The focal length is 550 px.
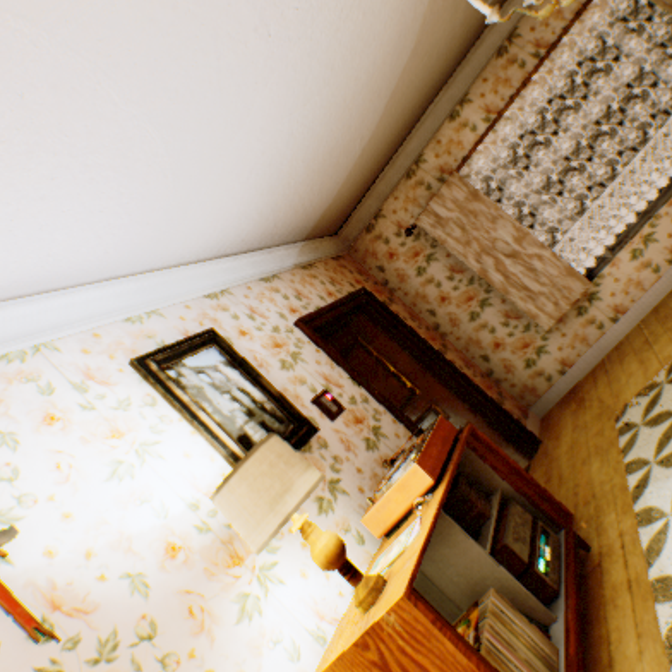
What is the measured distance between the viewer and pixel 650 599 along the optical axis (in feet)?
8.52

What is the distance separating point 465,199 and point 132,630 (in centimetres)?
500

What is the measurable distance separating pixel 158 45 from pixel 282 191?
2168 millimetres

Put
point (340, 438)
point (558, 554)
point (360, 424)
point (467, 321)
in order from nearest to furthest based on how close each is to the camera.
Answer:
1. point (558, 554)
2. point (340, 438)
3. point (360, 424)
4. point (467, 321)

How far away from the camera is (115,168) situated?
2.68m

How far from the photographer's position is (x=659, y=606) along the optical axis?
2478 millimetres

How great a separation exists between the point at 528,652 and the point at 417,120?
506 centimetres

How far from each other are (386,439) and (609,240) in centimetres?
4564

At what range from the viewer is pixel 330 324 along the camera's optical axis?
5.04 m

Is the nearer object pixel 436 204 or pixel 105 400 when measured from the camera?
pixel 105 400

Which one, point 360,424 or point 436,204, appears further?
point 436,204

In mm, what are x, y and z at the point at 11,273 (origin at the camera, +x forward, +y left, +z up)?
(2694, 1550, 318)

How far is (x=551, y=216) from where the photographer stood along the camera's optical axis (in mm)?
5782

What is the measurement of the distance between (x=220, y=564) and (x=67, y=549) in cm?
64

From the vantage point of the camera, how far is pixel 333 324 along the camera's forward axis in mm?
5139

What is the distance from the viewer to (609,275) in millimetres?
5635

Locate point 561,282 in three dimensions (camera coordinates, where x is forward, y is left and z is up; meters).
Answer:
(5.72, -2.42, 0.60)

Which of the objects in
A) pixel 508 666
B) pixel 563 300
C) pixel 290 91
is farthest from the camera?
pixel 563 300

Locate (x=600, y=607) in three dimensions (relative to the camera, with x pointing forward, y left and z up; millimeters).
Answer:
(2891, -1340, -1343)

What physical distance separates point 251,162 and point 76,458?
2.12 m

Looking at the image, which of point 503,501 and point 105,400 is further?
point 503,501

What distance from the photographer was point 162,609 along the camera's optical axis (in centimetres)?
232

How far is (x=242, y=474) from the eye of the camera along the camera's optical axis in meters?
2.38
